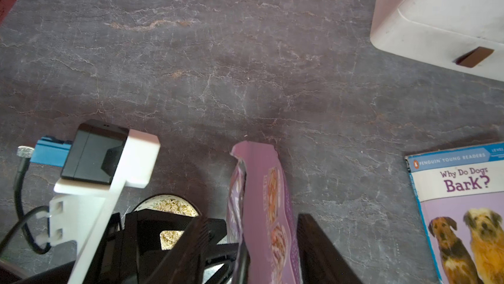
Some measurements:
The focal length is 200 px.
> How much does the wrist need to advance for the fingertips to be even with the white three-drawer box seen at 459,1?
1. 211.6 centimeters 2. 45.7 centimeters 3. 21.2 centimeters 4. 98.3 centimeters
3
> How far away along the pointing direction is the blue dog book seen at 475,216 from the gripper fingertips?
1. 7.9 centimeters 2. 4.6 centimeters 3. 13.6 centimeters
3
> Which way is the blue dog book seen at 475,216, left or right of the gripper jaws?
1. left 2. right
2
> For alignment with the white three-drawer box seen at 459,1, what lateral step should the arm take?
1. right 25.4 centimeters 2. left 25.4 centimeters
1
